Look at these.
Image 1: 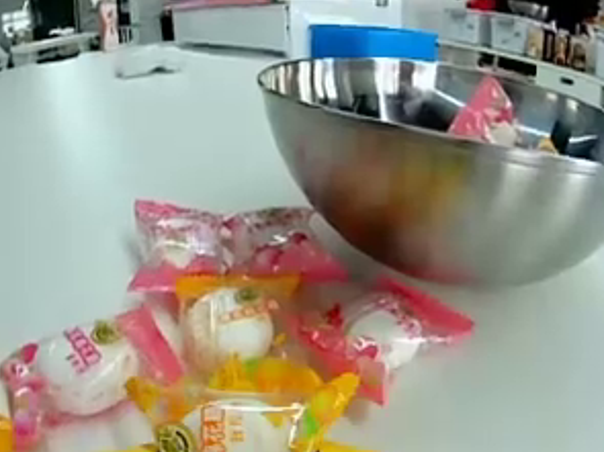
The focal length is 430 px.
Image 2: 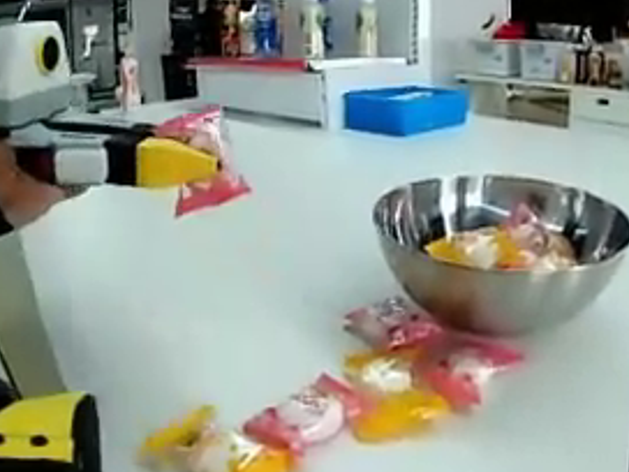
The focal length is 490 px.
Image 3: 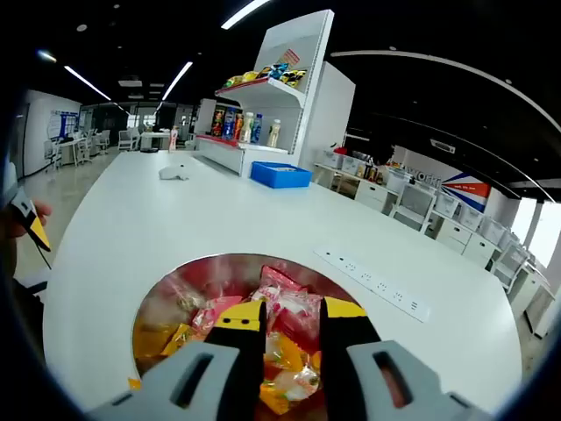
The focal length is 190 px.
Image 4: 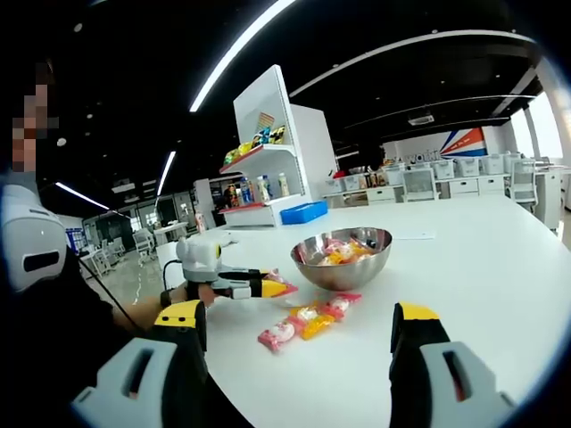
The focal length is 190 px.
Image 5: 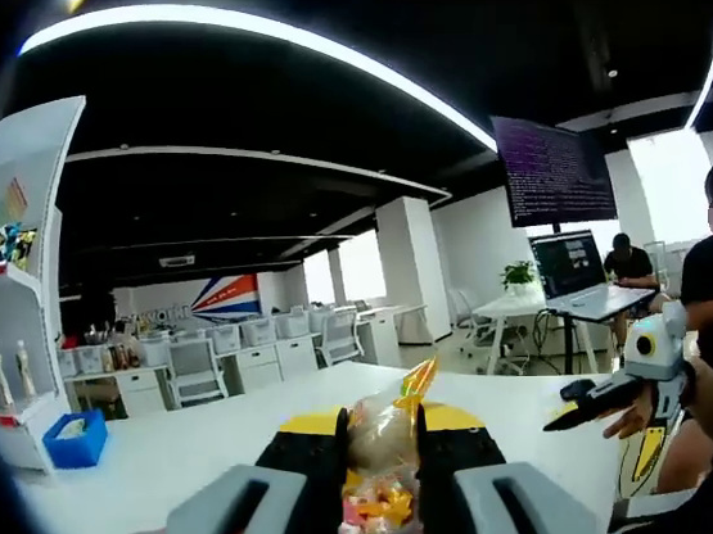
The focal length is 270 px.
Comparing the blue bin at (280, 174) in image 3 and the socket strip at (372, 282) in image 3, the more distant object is the blue bin.
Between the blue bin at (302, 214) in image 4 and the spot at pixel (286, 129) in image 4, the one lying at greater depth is the spot at pixel (286, 129) in image 4.
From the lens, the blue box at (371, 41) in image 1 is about 33.6 inches away.
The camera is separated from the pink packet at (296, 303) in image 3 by 6.7 inches.
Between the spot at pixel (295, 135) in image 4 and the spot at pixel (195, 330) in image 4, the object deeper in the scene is the spot at pixel (295, 135) in image 4.
